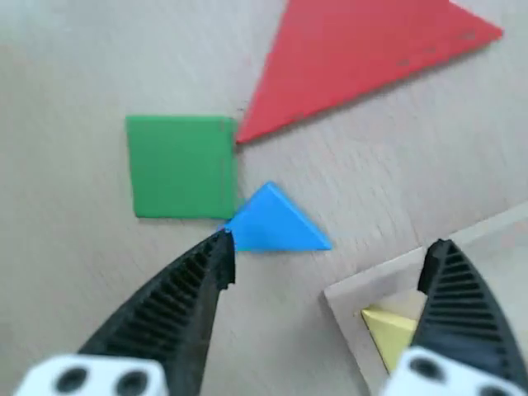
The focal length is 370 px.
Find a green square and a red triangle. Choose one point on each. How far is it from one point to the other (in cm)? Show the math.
Green square: at (182, 158), depth ≈ 13.4 cm
Red triangle: at (340, 49), depth ≈ 12.7 cm
Offset in the image plane ≈ 6.6 cm
Depth offset = 13.4 - 12.7 = 0.7 cm
Distance = sqrt(offset in the image plane^2 + depth offset^2) = sqrt(6.6^2 + 0.7^2) = 6.6 cm
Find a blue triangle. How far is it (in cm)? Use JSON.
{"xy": [268, 223], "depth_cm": 13.8}
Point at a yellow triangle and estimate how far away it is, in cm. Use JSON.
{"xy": [391, 330], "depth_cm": 15.2}
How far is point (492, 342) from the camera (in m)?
0.078
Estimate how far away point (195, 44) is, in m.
0.130
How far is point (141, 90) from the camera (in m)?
0.133
